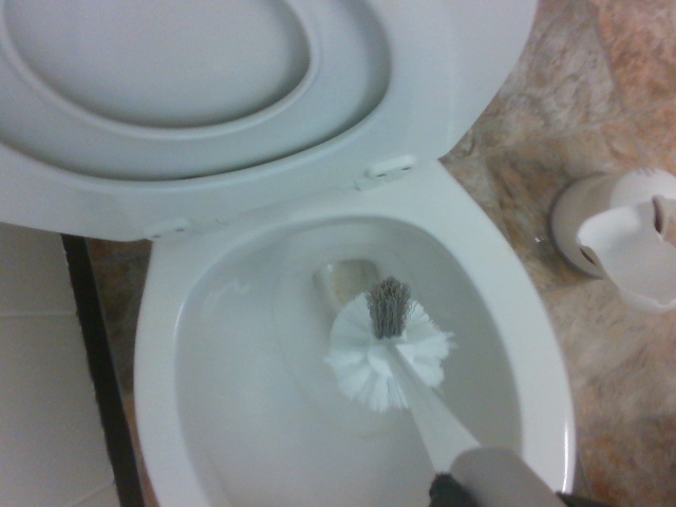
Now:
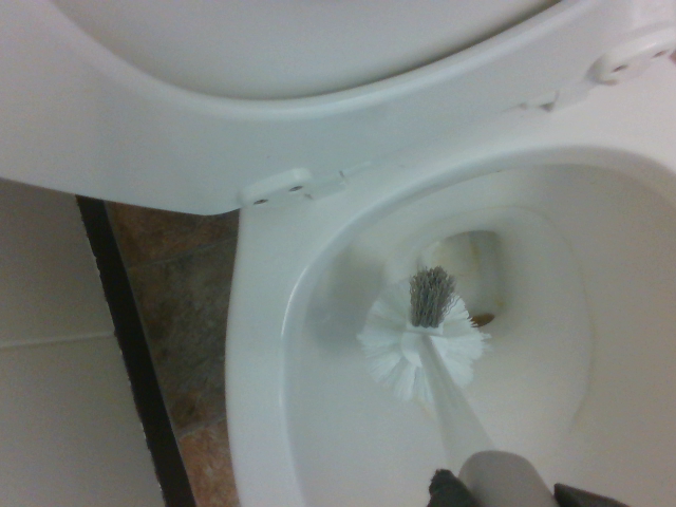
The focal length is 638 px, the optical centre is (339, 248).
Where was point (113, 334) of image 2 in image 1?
[75, 314]
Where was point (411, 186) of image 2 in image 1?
[270, 231]
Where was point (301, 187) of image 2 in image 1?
[184, 229]
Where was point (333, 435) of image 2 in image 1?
[211, 399]
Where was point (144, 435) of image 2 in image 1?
[93, 396]
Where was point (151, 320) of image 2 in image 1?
[109, 305]
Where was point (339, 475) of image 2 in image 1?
[211, 427]
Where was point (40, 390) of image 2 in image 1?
[11, 352]
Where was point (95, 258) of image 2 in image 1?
[66, 252]
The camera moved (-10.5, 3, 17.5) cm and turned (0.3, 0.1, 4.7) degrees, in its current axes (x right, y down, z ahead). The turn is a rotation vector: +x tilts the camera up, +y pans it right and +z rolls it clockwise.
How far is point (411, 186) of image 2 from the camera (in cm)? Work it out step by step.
Same point in image 1: (270, 231)
Lens distortion: small
With the camera's turn undone = (270, 231) rotated by (-0.3, -0.1, -4.7) degrees = (268, 240)
Disparity in x = 268 - 411 = -143 px
Pixels from centre = 268 - 339 = -71 px
Depth = (focal length × move right - pixels from centre × move ahead) / disparity = (638 × (-10.5) - (-71) × 17.5) / (-143) = (-6699 - (-1242.5)) / (-143) = -5456.5 / (-143) = 38.2 cm
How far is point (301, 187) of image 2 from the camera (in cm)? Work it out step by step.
Same point in image 1: (184, 229)
Lens distortion: small
With the camera's turn undone = (184, 229) rotated by (-0.3, -0.1, -4.7) degrees = (182, 245)
Disparity in x = 182 - 301 = -119 px
Pixels from centre = 182 - 339 = -157 px
Depth = (focal length × move right - pixels from centre × move ahead) / disparity = (638 × (-10.5) - (-157) × 17.5) / (-119) = (-6699 - (-2747.5)) / (-119) = -3951.5 / (-119) = 33.2 cm
